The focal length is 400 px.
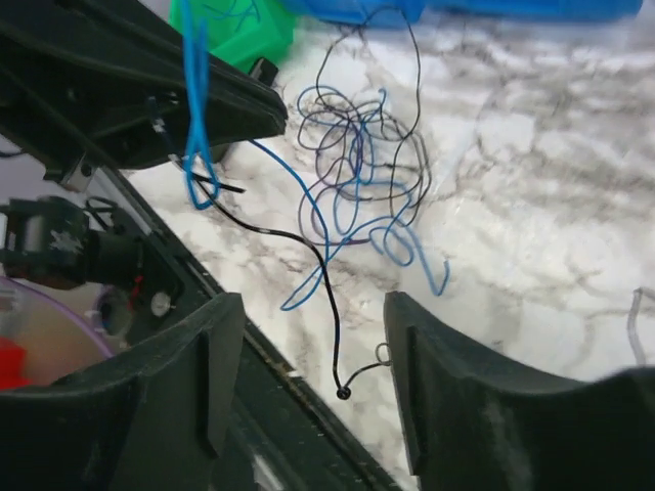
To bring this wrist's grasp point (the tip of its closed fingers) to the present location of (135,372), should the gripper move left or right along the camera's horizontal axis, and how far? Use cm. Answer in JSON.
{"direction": "left", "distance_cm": 3.0}

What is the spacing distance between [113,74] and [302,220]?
249 millimetres

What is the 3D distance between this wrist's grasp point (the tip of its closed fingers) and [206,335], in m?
0.05

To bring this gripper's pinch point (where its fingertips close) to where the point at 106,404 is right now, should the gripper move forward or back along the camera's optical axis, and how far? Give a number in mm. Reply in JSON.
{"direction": "back", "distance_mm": 91}

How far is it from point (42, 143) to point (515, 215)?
278 millimetres

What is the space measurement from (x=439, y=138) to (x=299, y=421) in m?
0.27

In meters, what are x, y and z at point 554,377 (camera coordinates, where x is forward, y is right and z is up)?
(0.069, 0.039, -0.023)

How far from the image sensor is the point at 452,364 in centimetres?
7.8

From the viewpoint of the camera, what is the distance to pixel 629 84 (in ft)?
0.85

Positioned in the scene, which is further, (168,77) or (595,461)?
(168,77)

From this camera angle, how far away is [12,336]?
67.3 cm

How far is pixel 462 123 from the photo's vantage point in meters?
0.32

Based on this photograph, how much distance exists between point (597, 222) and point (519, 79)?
122 millimetres

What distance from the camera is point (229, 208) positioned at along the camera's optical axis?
442mm

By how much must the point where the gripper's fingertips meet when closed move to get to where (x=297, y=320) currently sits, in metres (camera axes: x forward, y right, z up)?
(0.216, -0.024, -0.047)

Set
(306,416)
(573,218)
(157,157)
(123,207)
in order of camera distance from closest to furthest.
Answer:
(157,157), (573,218), (306,416), (123,207)

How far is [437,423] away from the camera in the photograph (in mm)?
80

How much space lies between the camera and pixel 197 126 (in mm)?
160

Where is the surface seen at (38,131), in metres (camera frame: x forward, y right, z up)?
(0.168, -0.124, 0.049)

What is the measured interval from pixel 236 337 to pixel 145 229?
440 millimetres

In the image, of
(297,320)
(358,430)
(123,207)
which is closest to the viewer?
(358,430)

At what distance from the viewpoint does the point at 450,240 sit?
0.30 m

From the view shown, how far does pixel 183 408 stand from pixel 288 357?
28.3 cm

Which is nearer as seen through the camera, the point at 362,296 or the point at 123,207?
the point at 362,296

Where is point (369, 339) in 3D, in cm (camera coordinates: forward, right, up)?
(32.3, 3.2, -7.4)

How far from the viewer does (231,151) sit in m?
0.46

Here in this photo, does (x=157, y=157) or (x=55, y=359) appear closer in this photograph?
(x=157, y=157)
